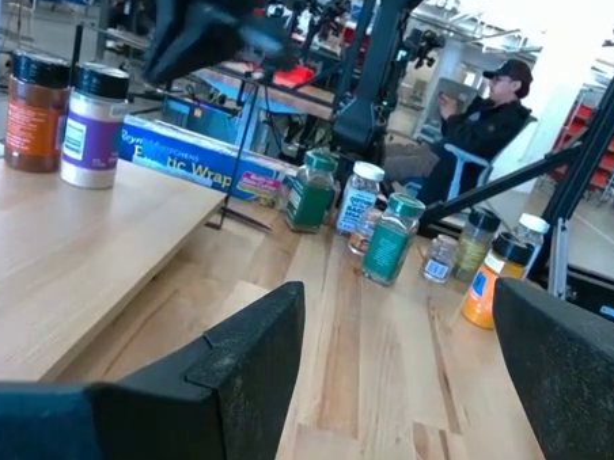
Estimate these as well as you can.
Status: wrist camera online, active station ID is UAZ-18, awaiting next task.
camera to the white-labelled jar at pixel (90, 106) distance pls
about 389 millimetres
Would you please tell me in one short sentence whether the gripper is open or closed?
The gripper is open.
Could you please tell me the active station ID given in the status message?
Station ID UAZ-18
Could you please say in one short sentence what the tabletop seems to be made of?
The tabletop seems to be made of wood.
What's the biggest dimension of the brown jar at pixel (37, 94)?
about 108 millimetres
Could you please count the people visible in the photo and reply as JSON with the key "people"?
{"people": 1}
